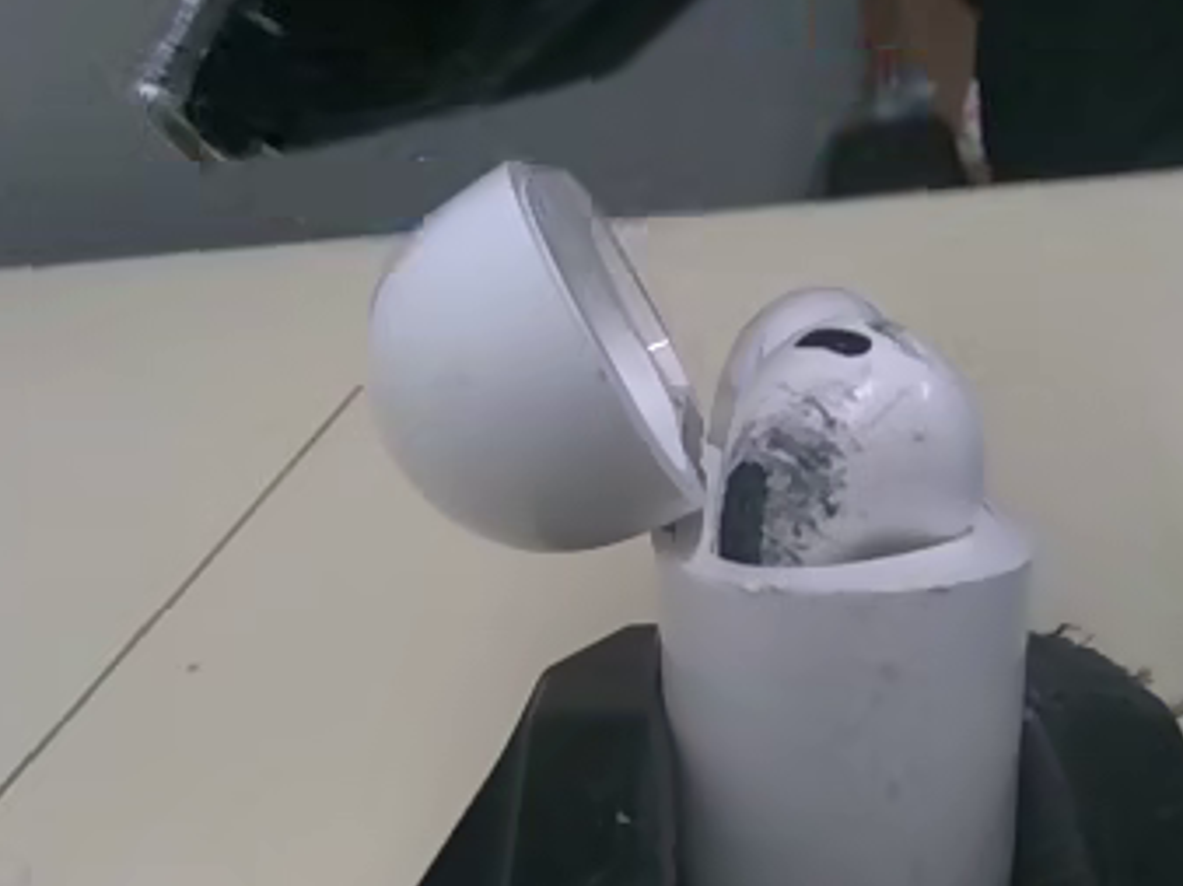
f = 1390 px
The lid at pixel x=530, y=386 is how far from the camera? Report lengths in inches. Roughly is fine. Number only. 3
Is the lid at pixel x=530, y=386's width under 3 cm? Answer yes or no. yes
